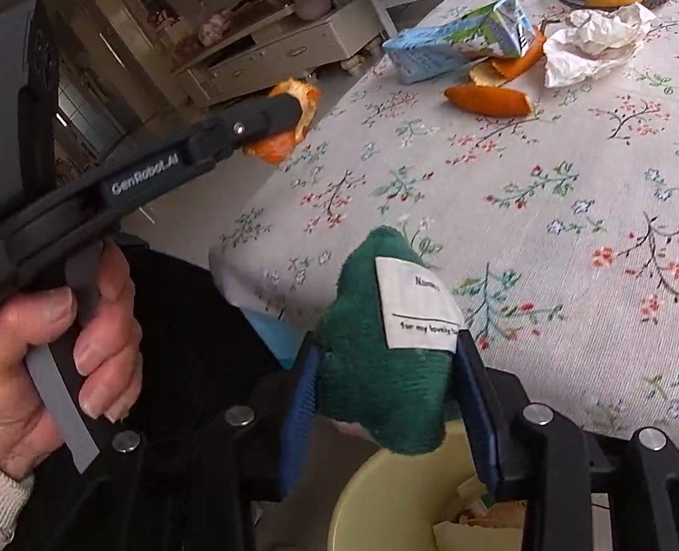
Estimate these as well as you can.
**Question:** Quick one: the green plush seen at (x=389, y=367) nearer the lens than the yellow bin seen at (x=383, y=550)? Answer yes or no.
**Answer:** Yes

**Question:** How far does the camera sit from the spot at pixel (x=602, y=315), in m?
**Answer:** Roughly 0.124m from the viewpoint.

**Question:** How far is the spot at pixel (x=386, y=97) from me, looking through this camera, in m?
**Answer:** 0.324m.

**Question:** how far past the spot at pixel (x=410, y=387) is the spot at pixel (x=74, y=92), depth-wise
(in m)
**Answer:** Depth difference is 3.528m.

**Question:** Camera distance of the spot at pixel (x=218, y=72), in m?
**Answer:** Depth: 2.099m.

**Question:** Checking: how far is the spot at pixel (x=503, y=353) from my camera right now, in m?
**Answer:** Estimated at 0.141m.

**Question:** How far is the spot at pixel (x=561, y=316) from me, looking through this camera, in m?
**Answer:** The spot at pixel (x=561, y=316) sits about 0.133m away.

